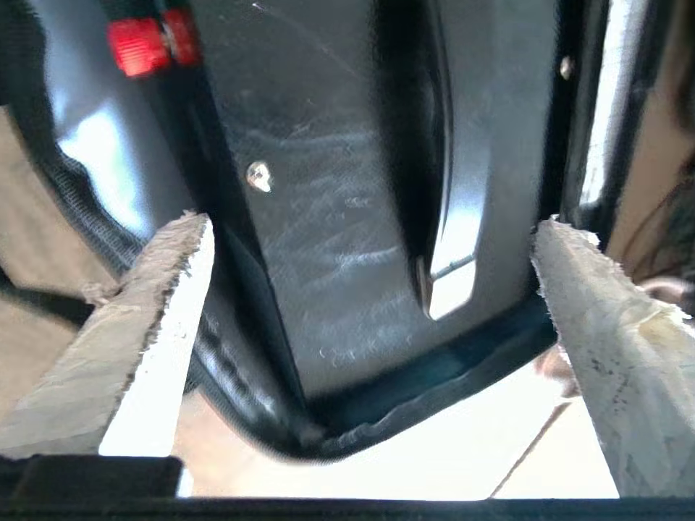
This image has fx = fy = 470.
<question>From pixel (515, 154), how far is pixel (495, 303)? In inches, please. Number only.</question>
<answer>3.3</answer>
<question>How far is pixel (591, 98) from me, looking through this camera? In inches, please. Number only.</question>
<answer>8.9</answer>
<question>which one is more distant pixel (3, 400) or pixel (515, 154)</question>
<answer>pixel (3, 400)</answer>
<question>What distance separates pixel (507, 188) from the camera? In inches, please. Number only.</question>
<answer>9.4</answer>
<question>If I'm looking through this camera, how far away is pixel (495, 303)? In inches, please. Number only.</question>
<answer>10.5</answer>
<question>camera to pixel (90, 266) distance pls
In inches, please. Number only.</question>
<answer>11.1</answer>
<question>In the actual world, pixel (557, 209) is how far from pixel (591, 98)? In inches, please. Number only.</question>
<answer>2.5</answer>
